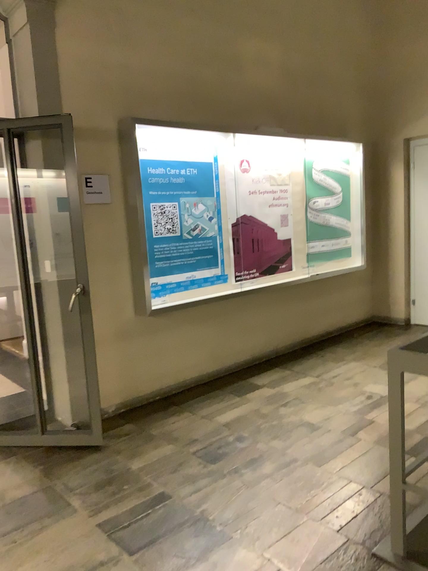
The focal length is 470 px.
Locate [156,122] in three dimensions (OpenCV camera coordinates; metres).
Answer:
(-0.45, -1.24, 3.76)

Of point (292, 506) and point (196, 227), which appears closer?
point (292, 506)

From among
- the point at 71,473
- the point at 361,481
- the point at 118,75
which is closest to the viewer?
the point at 361,481

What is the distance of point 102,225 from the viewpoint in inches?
140

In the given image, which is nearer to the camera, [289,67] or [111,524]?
[111,524]

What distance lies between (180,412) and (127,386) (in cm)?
49

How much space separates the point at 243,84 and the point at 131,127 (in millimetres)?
1354

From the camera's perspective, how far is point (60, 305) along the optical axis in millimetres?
3453

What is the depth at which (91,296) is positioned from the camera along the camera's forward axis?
139 inches

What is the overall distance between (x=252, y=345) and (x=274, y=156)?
187 centimetres

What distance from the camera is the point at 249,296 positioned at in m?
4.61

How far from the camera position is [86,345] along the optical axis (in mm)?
3051

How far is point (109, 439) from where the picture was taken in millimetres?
3195

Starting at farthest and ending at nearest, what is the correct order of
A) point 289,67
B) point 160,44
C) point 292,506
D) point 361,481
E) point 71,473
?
point 289,67 > point 160,44 > point 71,473 > point 361,481 > point 292,506

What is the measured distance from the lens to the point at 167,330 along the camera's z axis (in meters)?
3.99

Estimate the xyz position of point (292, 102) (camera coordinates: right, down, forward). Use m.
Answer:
(0.79, -1.77, 4.76)

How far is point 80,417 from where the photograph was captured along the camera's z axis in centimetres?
338

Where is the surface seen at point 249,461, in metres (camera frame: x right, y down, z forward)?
(0.22, 1.09, 2.83)

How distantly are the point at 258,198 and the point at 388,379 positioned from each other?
2910mm

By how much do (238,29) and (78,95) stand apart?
6.02ft

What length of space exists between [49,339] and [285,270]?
96.5 inches

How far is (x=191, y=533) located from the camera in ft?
7.23

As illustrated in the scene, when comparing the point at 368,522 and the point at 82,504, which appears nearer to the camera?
the point at 368,522
